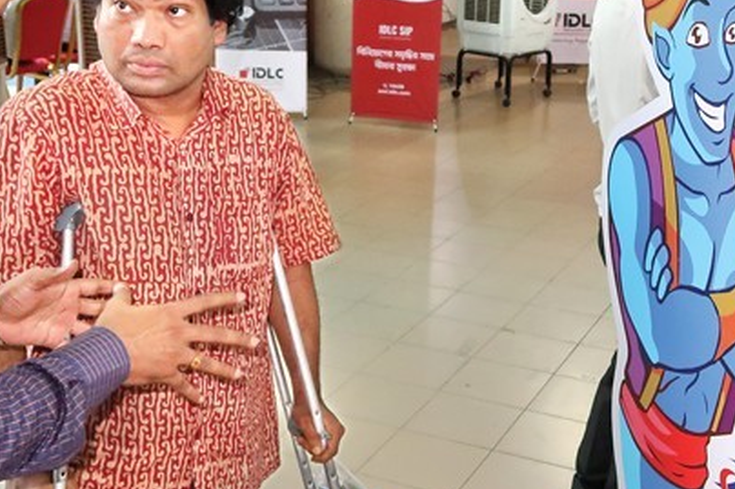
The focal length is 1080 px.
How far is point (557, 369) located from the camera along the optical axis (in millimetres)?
3938

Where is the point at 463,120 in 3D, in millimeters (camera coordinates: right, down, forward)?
(713, -918, 8012)

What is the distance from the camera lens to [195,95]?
1.77 meters

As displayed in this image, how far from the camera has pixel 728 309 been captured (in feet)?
4.17

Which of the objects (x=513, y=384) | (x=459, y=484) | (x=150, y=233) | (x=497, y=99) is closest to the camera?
(x=150, y=233)

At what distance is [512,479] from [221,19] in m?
1.86

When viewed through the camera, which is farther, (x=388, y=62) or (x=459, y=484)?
(x=388, y=62)

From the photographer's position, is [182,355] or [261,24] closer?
[182,355]

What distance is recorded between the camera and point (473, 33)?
333 inches

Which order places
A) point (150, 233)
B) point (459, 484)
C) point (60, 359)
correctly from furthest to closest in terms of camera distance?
point (459, 484) > point (150, 233) > point (60, 359)

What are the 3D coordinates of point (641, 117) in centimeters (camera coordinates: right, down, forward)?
(37, -17, 144)

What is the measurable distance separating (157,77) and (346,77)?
7.75 meters

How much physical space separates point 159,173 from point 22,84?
5562 mm

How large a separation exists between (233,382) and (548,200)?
448 centimetres

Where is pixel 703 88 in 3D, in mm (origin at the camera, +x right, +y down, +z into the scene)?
(408, -190, 1295)

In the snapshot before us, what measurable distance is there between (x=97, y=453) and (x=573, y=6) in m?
8.25

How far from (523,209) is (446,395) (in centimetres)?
235

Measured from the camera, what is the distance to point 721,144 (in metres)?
1.26

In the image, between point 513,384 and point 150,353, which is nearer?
point 150,353

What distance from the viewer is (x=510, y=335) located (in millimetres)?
4235

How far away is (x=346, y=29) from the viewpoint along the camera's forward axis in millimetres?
9176

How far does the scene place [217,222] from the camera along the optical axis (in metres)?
1.75

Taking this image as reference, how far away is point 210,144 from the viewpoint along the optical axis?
5.73 ft
